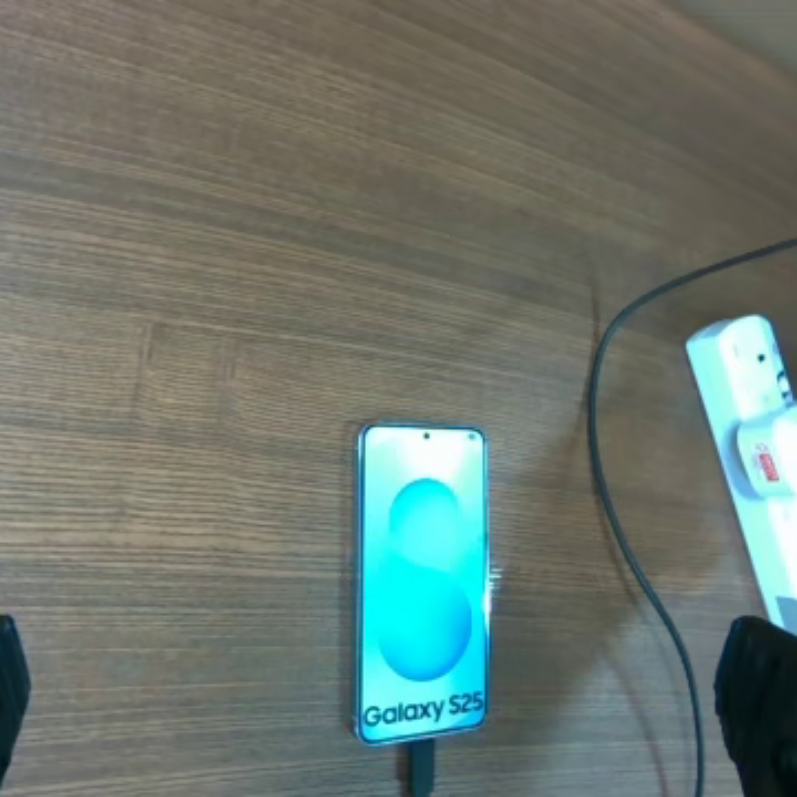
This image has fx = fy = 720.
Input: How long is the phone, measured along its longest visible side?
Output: Around 14.5 cm, longest side.
